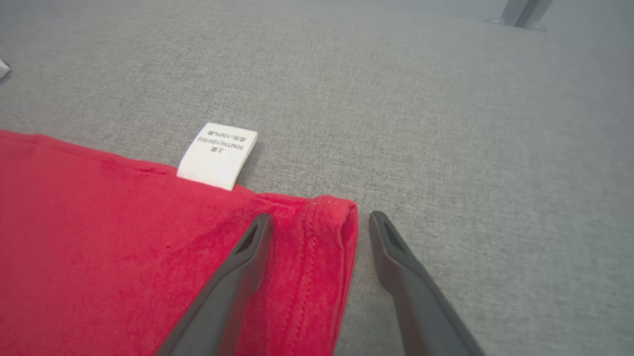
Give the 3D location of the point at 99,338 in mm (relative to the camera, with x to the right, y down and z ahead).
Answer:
(-77, 50, 82)

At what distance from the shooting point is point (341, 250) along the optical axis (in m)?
0.093

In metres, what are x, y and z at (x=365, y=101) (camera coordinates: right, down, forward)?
(0.027, -0.053, 0.133)

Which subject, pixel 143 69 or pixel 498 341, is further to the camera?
pixel 143 69

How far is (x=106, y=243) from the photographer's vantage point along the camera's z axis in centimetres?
9.8

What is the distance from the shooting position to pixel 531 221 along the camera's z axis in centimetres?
9.9

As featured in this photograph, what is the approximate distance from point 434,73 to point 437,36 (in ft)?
0.145

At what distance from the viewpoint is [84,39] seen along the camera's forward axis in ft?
0.616

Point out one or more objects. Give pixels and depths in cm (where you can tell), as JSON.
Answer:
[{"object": "white care label", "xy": [218, 155], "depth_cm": 10.9}, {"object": "metal leg", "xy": [520, 13]}]

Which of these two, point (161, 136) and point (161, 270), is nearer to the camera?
point (161, 270)

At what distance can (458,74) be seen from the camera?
14.4 cm

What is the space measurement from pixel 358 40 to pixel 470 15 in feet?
0.321

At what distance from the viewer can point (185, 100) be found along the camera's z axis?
0.458 feet

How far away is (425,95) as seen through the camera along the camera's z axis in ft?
0.443

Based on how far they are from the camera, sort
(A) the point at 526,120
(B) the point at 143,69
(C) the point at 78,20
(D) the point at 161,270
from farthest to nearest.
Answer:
(C) the point at 78,20
(B) the point at 143,69
(A) the point at 526,120
(D) the point at 161,270

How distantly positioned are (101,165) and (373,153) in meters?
0.133

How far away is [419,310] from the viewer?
65mm

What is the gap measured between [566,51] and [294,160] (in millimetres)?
203
